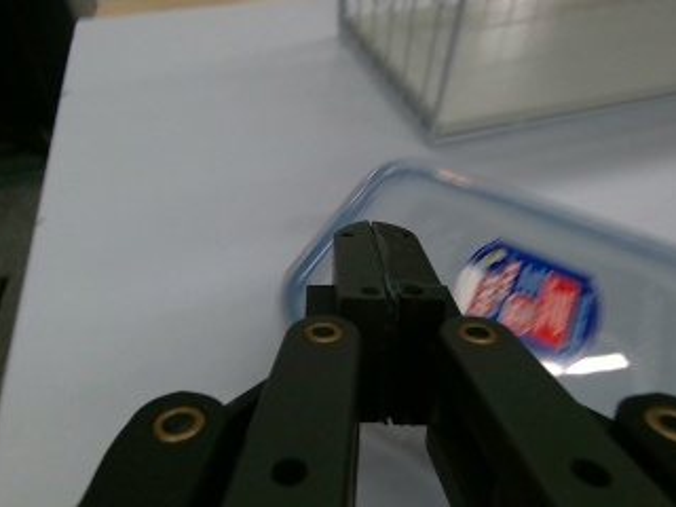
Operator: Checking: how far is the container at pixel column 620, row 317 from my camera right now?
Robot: 192 mm.
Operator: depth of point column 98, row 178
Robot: 234 mm.
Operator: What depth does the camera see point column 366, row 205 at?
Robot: 228 mm.
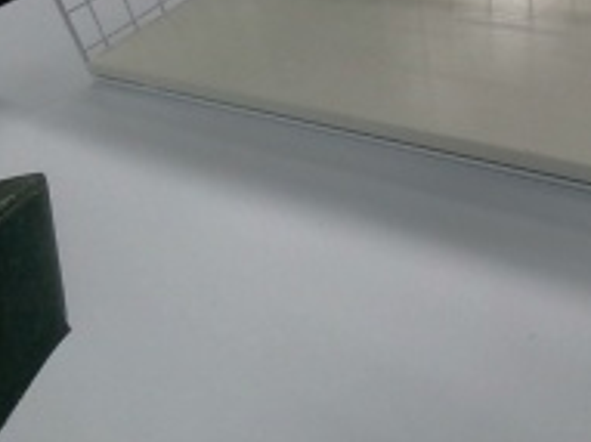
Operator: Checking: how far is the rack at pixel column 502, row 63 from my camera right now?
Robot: 325 mm.
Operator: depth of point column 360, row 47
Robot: 369 mm.
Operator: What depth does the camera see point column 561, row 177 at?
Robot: 267 mm.
